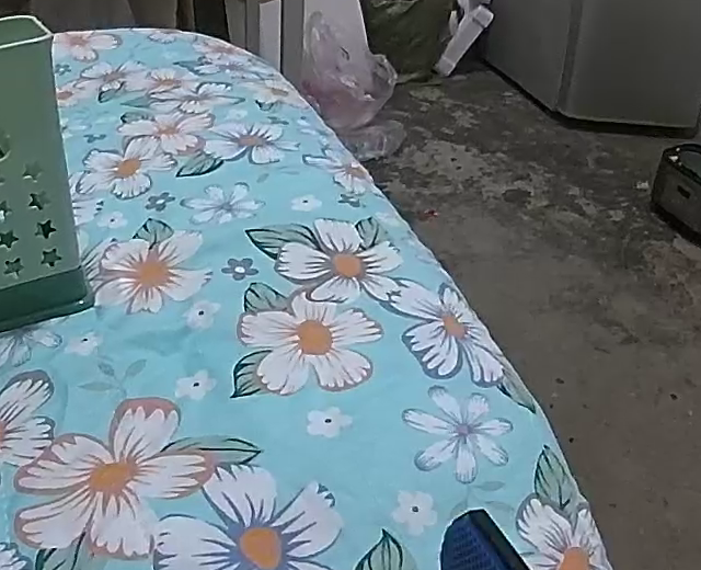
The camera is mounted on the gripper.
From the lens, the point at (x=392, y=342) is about 12.5 inches away.
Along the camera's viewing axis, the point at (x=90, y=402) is 10.4 inches out.
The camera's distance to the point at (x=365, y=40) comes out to 67.6 inches.
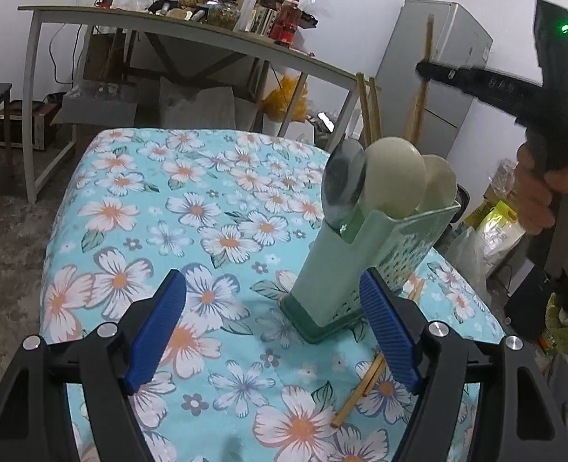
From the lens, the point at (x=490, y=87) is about 5.6 inches away.
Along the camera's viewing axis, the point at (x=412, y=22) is 65.4 inches out.
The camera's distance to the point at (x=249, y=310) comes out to 10.1 inches.
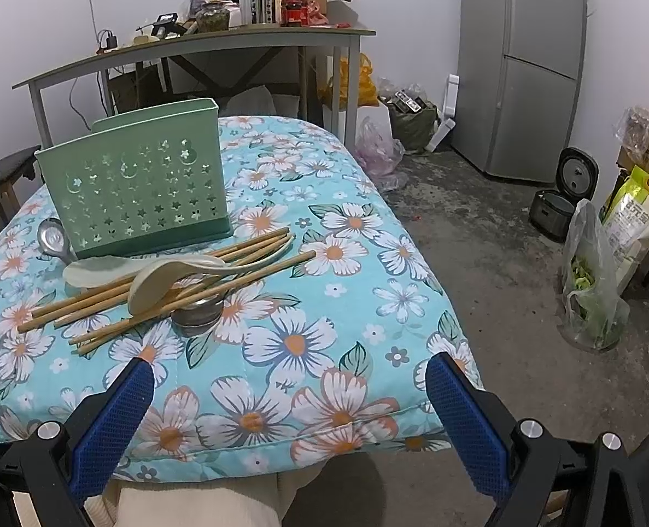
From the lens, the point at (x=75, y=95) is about 58.5 inches away.
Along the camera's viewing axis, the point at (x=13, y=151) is 42.6 inches out.
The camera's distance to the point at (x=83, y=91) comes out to 58.0 inches.
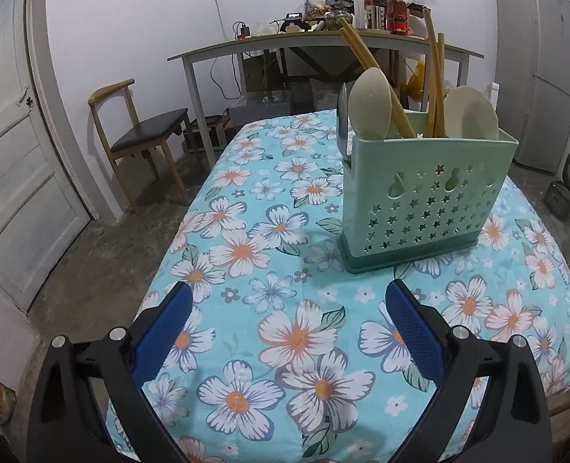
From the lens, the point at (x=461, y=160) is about 6.1 inches away.
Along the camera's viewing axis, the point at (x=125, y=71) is 36.7 inches out.
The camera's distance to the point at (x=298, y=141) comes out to 17.8 inches.
